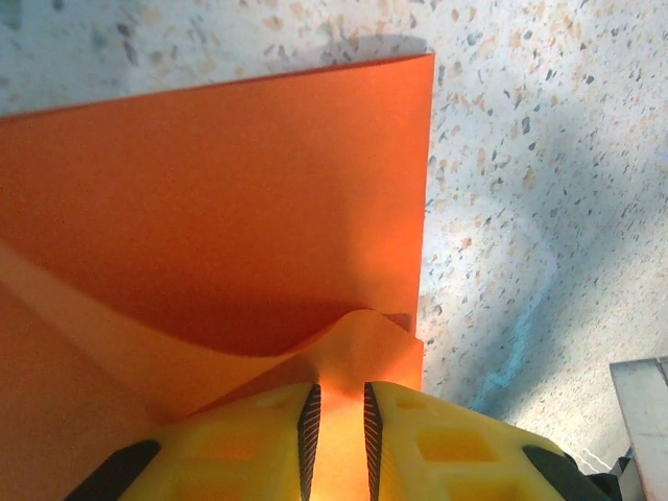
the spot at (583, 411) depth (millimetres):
269
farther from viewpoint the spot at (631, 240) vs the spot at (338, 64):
spot at (631, 240)
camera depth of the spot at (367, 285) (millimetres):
88
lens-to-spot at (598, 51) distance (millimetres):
107
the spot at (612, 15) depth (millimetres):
104
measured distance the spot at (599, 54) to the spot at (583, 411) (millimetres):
247
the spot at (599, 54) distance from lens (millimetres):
108
